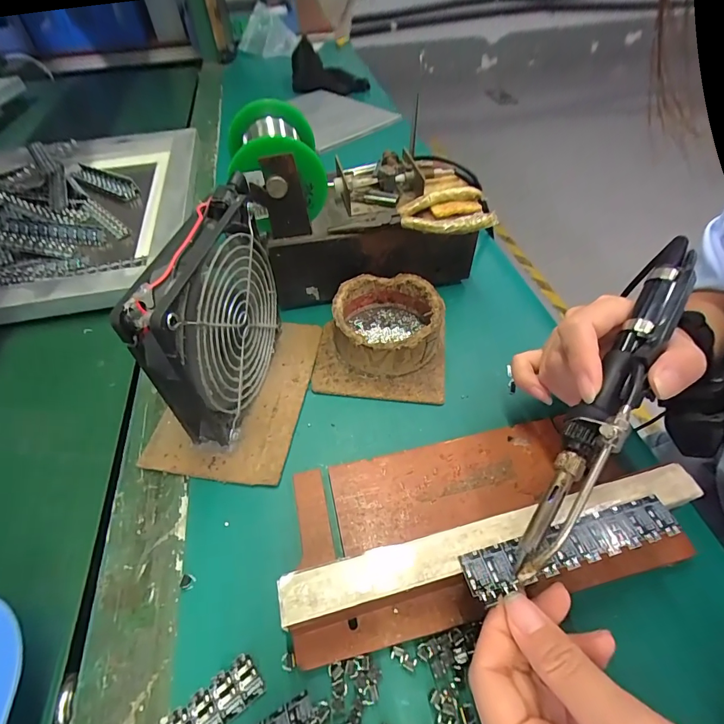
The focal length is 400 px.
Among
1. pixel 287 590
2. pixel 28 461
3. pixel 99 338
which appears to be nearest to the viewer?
pixel 287 590

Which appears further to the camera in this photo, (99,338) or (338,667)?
(99,338)

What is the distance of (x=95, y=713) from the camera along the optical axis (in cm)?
18.9

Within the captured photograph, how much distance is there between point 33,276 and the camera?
38.9 centimetres

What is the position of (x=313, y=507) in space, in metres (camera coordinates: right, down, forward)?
(-0.029, 0.088, 0.242)

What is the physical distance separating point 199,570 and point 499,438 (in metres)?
0.200

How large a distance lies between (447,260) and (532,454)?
0.188 meters

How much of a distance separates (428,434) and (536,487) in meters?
0.074

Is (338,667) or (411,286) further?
(411,286)

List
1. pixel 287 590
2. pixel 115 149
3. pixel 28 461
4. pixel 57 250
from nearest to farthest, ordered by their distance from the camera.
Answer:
pixel 287 590, pixel 28 461, pixel 57 250, pixel 115 149

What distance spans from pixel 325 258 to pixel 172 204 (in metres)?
0.226

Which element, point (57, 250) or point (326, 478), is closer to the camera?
point (326, 478)

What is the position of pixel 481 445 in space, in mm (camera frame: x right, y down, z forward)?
(79, 55, 265)

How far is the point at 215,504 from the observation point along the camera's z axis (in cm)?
25.0

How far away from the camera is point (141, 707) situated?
0.625 ft

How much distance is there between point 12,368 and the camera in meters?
0.340

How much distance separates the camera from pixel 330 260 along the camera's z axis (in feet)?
1.085

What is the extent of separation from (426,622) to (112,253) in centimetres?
46.7

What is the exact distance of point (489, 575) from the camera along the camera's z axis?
7.28 inches

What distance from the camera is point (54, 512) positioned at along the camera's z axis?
0.261 meters

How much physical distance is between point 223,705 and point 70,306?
34.0cm

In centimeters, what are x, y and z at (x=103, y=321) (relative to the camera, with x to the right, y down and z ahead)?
(-23.8, -3.7, 37.0)

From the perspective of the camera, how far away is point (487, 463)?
25.7cm
